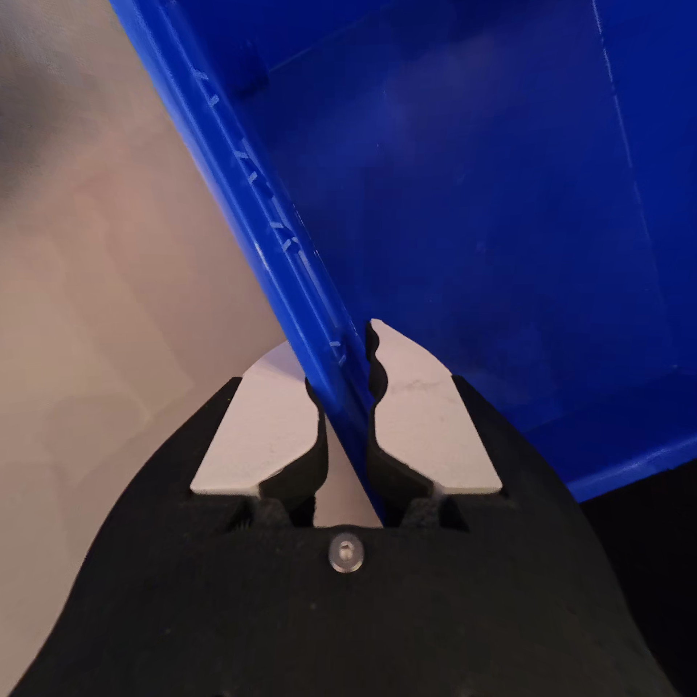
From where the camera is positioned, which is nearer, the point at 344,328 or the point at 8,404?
the point at 344,328

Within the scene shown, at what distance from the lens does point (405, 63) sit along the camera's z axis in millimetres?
154

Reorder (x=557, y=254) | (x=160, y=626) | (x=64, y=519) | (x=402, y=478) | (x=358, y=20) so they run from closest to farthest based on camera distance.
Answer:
(x=160, y=626)
(x=402, y=478)
(x=358, y=20)
(x=557, y=254)
(x=64, y=519)

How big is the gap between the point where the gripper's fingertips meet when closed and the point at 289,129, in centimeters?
11.4

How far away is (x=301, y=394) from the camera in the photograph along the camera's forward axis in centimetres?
8.7

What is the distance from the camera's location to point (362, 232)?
0.17 meters

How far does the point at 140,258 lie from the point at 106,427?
11.5 cm

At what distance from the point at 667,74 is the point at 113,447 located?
38.3cm

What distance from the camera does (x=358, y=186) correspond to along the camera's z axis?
6.56 inches

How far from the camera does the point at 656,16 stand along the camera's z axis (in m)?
0.14

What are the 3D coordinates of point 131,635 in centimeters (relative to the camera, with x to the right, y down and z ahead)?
(-3.0, 4.0, 4.1)

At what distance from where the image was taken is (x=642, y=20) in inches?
5.71

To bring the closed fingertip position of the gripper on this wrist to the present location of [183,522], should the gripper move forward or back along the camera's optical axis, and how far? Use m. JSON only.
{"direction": "back", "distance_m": 0.086}

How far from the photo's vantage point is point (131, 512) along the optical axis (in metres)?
0.06

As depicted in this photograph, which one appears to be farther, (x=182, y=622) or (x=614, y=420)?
(x=614, y=420)

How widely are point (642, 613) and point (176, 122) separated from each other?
16.56 inches

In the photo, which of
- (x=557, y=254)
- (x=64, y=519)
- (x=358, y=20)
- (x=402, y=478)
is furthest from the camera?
(x=64, y=519)

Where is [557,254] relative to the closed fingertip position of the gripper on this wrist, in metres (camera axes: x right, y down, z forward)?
(0.128, -0.047, 0.037)

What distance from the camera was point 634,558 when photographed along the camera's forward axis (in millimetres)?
234

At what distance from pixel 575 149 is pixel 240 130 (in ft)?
0.60

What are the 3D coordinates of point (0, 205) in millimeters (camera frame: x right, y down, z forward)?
(-190, -78, 160)

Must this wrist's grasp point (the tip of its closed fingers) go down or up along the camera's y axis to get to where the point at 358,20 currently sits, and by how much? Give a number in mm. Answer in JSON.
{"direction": "up", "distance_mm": 155}

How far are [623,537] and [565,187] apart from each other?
0.27 metres

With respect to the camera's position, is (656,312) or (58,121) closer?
(58,121)

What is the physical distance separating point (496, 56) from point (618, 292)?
155 mm

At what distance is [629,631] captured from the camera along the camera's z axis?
0.144 feet

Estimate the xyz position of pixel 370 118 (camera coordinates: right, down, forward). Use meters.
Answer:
(0.012, -0.125, 0.159)
